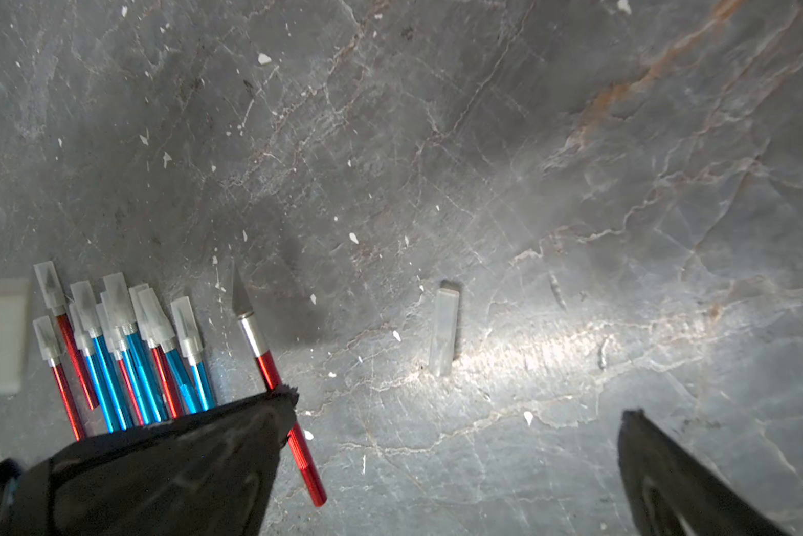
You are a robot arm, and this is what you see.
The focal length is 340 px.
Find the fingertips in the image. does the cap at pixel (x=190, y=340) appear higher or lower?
In the image, the cap at pixel (x=190, y=340) appears higher than the fingertips.
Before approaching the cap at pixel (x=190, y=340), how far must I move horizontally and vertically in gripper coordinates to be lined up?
The alignment correction needed for the cap at pixel (x=190, y=340) in the gripper's frame is 196 millimeters left and 95 millimeters down.
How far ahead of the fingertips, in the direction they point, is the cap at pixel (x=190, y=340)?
Approx. 130 millimeters.
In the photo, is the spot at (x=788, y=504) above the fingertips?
No.
